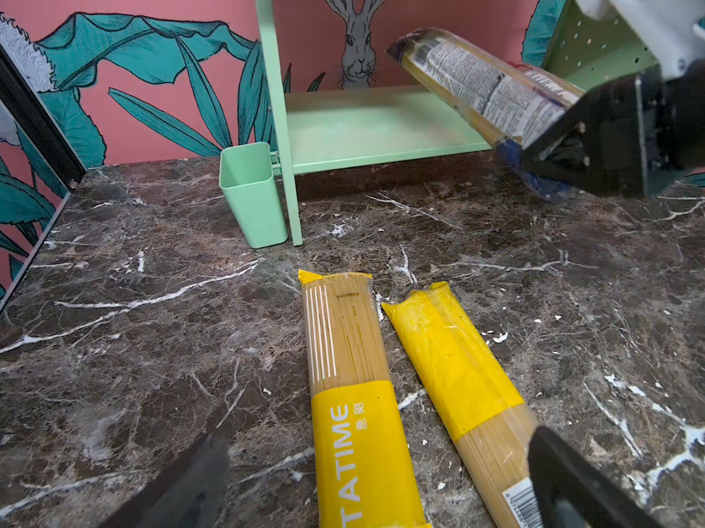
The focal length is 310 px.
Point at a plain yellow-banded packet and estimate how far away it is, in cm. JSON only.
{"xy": [484, 411], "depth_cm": 28.3}
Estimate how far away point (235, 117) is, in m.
0.591
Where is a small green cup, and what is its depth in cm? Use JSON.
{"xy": [241, 192], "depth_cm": 36.1}
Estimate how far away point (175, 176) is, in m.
0.542
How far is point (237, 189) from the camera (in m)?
0.357
